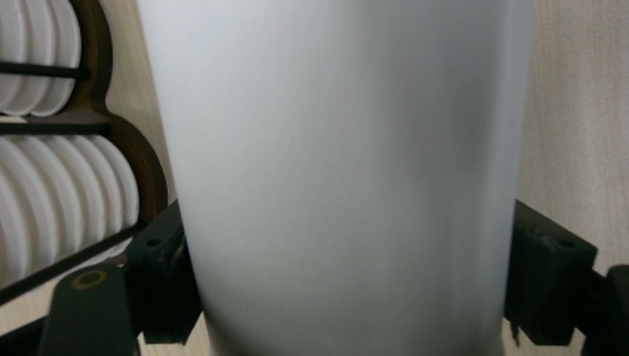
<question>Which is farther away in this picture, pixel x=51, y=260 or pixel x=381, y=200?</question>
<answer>The farther one is pixel x=51, y=260.</answer>
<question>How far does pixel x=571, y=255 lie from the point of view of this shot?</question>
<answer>5.4 cm.</answer>
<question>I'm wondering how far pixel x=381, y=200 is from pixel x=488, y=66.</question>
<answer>Approximately 2.4 cm.</answer>
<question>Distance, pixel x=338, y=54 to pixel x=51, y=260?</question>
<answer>The distance is about 18.3 cm.</answer>
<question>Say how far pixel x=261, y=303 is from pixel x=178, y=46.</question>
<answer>Around 4.2 cm.</answer>
